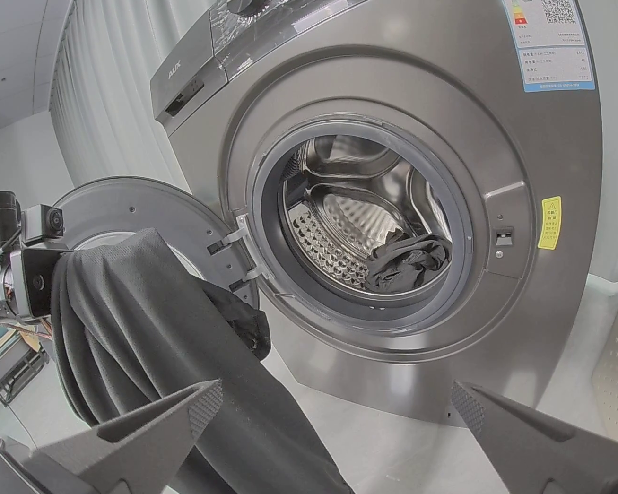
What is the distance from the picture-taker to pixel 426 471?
342 mm

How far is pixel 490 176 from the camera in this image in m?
0.19

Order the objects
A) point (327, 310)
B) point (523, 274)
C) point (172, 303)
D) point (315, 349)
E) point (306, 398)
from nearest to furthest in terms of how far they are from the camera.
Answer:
point (172, 303)
point (523, 274)
point (327, 310)
point (315, 349)
point (306, 398)

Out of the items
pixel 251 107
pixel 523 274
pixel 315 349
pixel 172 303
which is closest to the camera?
pixel 172 303

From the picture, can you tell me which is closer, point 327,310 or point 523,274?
point 523,274

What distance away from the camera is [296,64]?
0.23m

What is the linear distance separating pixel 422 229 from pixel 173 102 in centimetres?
55.0

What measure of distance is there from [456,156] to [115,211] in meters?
0.46

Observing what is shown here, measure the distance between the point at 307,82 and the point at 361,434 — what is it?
2.209 ft

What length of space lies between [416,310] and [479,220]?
16.8 cm

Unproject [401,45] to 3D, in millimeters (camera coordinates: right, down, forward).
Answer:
(77, -180, 172)

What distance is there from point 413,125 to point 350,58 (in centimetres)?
9.0

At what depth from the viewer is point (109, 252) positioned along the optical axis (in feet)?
0.52

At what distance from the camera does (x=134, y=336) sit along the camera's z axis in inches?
5.69

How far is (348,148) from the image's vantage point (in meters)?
0.55

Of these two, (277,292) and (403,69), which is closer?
(403,69)

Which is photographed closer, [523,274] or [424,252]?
[523,274]

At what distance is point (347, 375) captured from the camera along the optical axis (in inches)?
19.03

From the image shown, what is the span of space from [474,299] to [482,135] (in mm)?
189

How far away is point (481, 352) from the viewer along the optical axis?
0.28m

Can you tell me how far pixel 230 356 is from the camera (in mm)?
183

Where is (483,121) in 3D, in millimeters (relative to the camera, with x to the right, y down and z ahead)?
(148, -112, 169)

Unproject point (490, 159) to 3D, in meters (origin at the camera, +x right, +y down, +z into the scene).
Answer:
(0.162, -0.083, 0.182)
